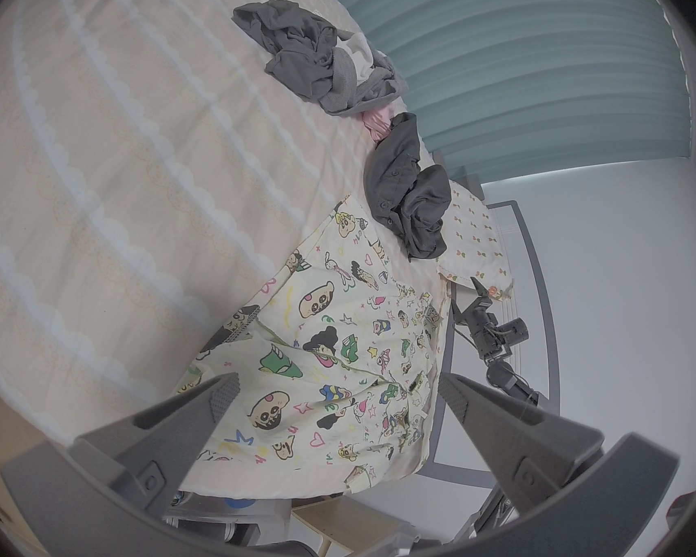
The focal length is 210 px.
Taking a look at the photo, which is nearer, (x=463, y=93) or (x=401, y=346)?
(x=401, y=346)

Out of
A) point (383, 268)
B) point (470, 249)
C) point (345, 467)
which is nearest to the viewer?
point (345, 467)

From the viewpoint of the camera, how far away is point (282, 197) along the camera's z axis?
9.26 inches

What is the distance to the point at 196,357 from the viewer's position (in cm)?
14.4

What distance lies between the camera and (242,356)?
0.15 meters

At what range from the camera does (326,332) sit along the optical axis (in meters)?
0.26

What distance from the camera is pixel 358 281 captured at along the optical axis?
0.991ft

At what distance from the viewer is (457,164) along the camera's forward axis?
4.607ft

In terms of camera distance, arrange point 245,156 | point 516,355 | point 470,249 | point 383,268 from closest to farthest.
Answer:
1. point 245,156
2. point 383,268
3. point 516,355
4. point 470,249

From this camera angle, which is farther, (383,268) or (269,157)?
(383,268)

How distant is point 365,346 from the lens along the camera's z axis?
33.6 centimetres

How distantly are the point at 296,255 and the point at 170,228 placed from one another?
0.450 ft

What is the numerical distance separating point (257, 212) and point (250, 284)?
3.03 inches

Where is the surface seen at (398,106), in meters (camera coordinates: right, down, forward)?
(0.236, -0.764, 0.764)

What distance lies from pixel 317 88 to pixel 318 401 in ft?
1.50

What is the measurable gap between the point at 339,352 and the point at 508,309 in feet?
2.92

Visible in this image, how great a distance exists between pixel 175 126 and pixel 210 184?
0.07 m

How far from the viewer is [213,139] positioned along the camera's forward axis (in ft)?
0.54

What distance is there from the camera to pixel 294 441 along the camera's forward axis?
8.27 inches

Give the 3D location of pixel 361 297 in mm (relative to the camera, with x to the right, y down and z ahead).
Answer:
(21, 29, 318)

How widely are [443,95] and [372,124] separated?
1.04 meters

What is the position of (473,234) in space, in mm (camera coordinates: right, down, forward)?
(605, -206, 915)
